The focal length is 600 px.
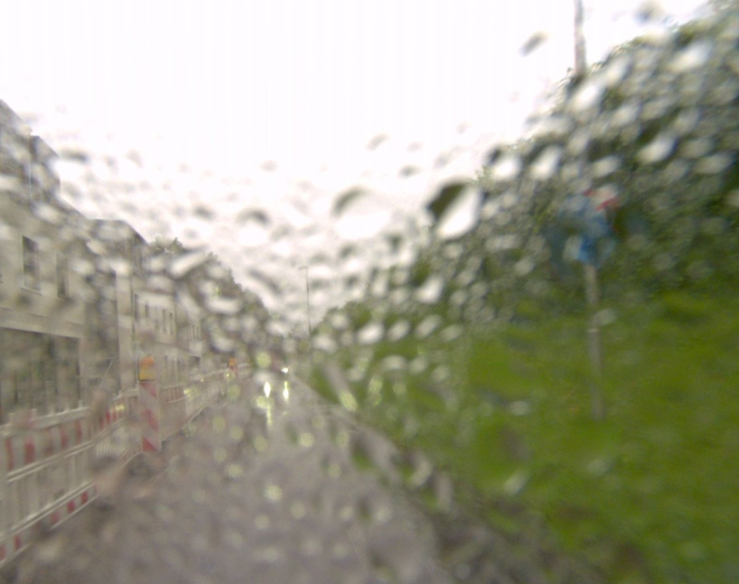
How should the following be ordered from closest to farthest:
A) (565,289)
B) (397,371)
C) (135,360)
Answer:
(565,289) < (397,371) < (135,360)

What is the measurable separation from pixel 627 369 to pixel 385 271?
79.3ft

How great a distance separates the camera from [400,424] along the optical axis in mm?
11375

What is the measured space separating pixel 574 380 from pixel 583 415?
131 centimetres

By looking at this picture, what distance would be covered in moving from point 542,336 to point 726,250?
4142 millimetres

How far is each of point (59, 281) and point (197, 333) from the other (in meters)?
32.6

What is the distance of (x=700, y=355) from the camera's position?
24.2 ft

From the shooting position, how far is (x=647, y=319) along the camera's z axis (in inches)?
378

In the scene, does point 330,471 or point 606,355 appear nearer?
point 330,471

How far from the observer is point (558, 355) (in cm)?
1032

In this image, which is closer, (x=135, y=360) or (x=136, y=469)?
(x=136, y=469)

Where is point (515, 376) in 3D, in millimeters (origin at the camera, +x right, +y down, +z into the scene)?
(2420, 1543, 10873)

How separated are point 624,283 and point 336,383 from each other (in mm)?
14324

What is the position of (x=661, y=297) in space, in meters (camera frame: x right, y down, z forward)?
(4.36, 0.17, 10.10)

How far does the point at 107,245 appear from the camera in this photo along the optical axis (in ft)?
89.0

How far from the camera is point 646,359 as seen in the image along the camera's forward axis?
26.5ft

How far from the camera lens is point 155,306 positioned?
3211 cm

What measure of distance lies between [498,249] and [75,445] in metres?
12.5

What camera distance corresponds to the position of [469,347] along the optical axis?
15878 mm

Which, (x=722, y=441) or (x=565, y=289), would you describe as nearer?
(x=722, y=441)

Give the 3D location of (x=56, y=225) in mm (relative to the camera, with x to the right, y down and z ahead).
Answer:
(-9759, -2075, 17516)

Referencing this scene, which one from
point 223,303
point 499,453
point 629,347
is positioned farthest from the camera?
point 223,303

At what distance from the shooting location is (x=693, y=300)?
9513 mm
